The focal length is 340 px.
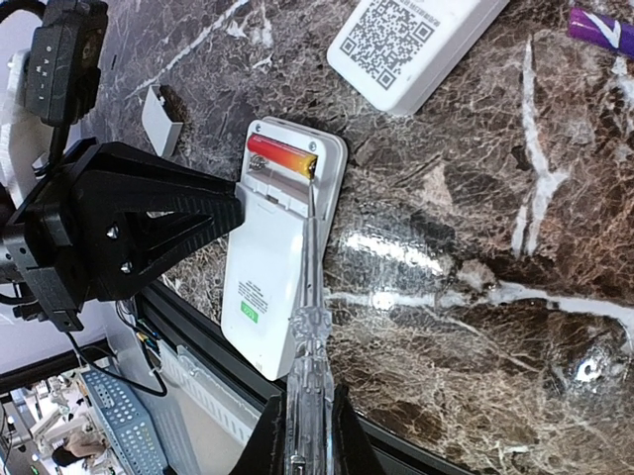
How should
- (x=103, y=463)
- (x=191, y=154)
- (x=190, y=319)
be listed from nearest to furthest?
(x=191, y=154) < (x=190, y=319) < (x=103, y=463)

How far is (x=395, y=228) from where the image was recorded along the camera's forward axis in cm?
13.1

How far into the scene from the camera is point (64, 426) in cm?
84.6

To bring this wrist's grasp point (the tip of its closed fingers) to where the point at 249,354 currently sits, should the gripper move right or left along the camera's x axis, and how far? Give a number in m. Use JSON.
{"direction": "left", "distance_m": 0.034}

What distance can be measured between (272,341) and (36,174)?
0.148 meters

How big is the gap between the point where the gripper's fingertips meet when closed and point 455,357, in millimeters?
66

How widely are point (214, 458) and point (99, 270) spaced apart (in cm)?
32.0

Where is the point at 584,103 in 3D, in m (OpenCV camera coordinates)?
(0.084, -0.041, 0.074)

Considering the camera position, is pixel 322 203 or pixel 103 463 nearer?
pixel 322 203

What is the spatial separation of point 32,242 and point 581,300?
203 mm

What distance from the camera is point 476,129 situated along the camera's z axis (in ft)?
0.329

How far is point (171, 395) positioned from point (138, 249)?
30.7 centimetres

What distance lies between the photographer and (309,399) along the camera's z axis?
0.083 m

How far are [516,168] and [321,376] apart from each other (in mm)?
88

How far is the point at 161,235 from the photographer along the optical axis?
165mm

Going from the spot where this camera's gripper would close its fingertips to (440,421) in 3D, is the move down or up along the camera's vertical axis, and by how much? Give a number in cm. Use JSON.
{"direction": "down", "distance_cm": 3.2}

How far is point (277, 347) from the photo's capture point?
16.9 centimetres

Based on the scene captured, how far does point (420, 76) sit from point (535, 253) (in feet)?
0.224

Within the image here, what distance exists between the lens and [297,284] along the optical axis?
0.499 feet

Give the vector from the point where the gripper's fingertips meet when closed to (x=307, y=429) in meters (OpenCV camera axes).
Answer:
(0.000, -0.006, -0.021)

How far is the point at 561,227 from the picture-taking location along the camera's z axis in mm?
88

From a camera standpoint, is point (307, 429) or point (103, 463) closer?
point (307, 429)

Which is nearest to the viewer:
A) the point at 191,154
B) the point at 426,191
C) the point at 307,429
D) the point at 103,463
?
the point at 307,429

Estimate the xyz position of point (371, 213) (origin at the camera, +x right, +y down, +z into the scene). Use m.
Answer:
(0.026, -0.010, 0.137)

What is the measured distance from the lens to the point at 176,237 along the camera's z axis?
0.523 ft

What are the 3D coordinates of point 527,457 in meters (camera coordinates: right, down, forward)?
(0.095, 0.095, 0.103)

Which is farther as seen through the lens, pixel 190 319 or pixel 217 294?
pixel 190 319
